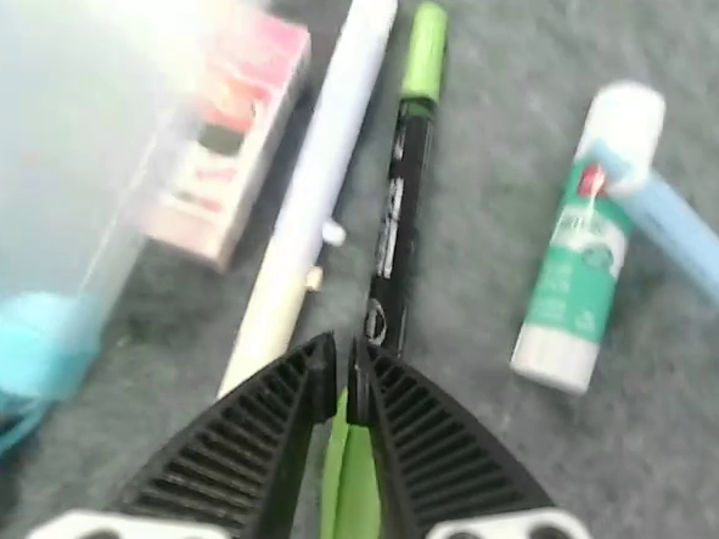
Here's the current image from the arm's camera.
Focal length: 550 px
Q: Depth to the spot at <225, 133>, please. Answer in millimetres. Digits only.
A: 121
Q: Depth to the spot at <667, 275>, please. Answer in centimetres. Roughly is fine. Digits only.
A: 16
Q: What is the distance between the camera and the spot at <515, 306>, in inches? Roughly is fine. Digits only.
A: 6
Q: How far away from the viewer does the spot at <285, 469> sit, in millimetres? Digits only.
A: 97
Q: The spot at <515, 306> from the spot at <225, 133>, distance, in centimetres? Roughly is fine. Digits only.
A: 9
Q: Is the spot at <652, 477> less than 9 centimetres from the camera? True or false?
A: False.
